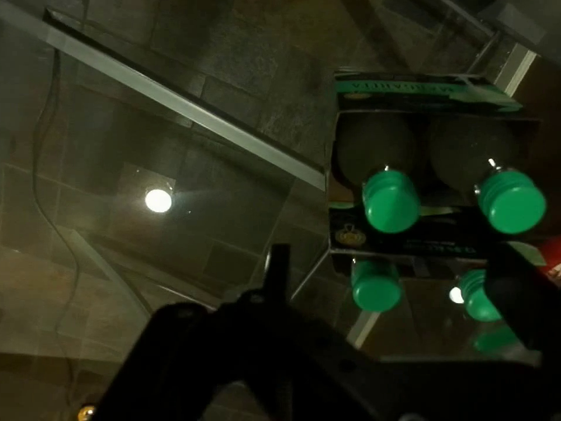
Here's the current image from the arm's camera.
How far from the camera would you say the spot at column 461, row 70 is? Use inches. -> 40.6 in.
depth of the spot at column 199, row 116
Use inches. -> 14.6 in.
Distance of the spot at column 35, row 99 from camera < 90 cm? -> Yes.
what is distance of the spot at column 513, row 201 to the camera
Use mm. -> 188 mm.
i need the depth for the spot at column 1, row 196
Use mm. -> 442 mm.
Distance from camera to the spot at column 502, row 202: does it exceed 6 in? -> Yes.
